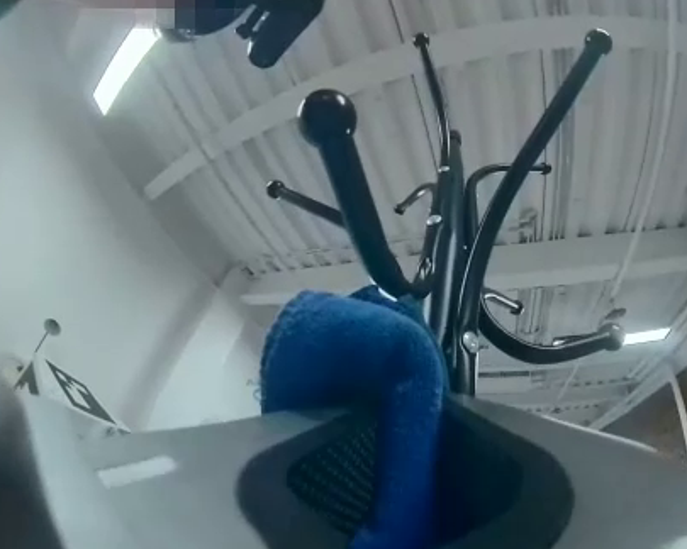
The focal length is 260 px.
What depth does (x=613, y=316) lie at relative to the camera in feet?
4.370

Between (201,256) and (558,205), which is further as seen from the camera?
(201,256)

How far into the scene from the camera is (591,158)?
1.061 meters

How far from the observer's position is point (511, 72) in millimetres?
974

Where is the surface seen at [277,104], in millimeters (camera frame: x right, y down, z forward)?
(-439, -997, 1397)

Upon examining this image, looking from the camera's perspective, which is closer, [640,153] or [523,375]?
[640,153]

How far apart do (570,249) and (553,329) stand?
1469 millimetres

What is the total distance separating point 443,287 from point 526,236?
2.099 metres

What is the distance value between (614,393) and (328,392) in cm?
525.5

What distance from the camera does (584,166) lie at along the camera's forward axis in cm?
112.0

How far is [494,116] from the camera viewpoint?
1196 mm

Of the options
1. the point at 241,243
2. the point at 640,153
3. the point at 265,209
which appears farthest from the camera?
the point at 241,243

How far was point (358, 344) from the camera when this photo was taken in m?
0.091

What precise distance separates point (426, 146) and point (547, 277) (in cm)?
130.8

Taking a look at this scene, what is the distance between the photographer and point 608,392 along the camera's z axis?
252.8cm

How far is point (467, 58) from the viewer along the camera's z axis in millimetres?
887

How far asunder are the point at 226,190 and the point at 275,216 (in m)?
0.561

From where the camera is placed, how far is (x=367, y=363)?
90mm

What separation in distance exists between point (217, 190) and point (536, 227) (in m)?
2.946

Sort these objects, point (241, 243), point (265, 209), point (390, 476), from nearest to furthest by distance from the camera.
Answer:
point (390, 476), point (265, 209), point (241, 243)

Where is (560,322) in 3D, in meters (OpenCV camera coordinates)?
(2.451, 0.598, 2.247)

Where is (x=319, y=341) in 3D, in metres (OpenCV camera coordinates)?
(-0.009, 0.024, 0.093)

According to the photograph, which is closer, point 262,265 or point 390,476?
point 390,476
